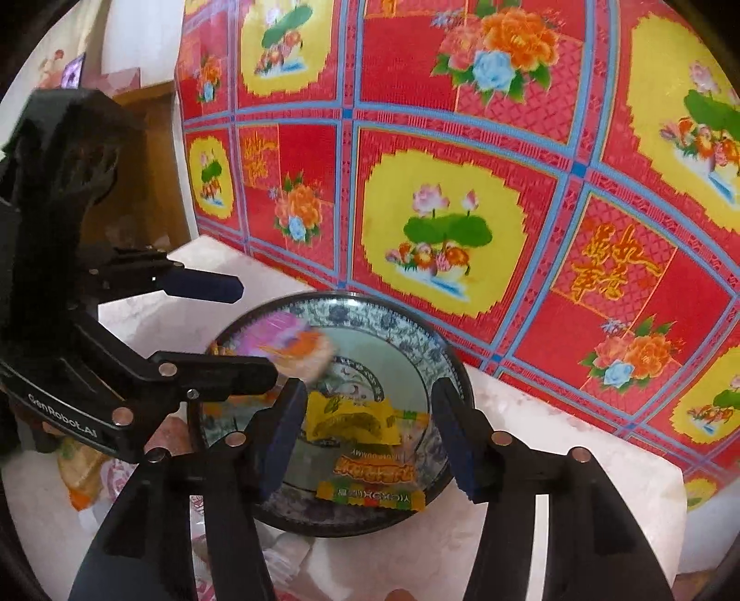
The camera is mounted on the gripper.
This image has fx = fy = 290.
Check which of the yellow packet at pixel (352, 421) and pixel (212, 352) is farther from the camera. Pixel (212, 352)
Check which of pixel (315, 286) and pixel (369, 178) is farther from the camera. Pixel (315, 286)
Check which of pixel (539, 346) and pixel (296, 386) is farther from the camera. Pixel (539, 346)
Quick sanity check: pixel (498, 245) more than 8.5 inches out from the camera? No
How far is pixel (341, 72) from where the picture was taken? 5 inches
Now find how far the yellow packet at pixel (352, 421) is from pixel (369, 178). 6 inches
